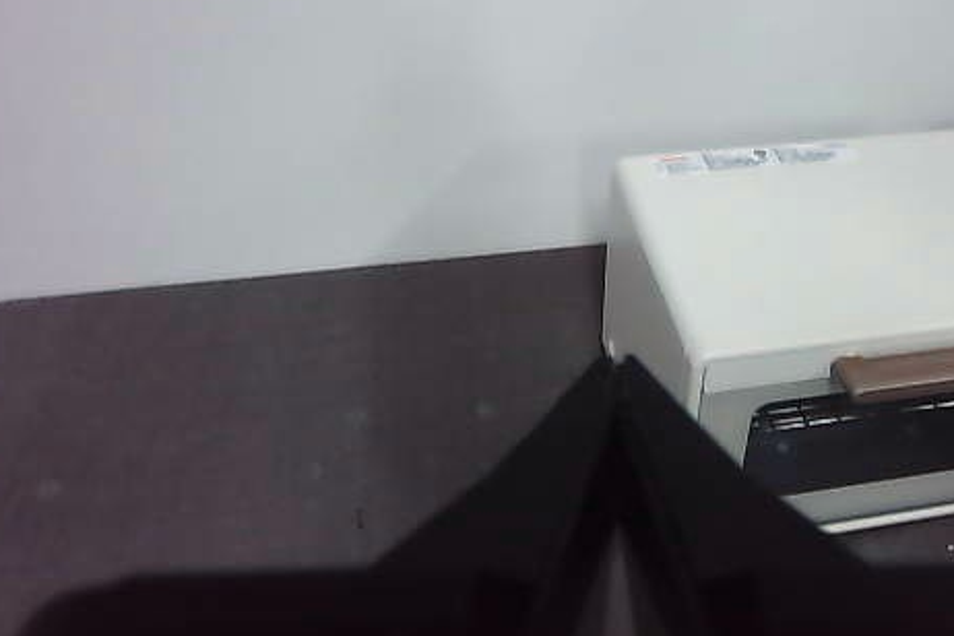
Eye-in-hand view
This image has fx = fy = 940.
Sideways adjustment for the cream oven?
From here, 174 millimeters right.

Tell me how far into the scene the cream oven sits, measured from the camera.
That's 527 millimeters.

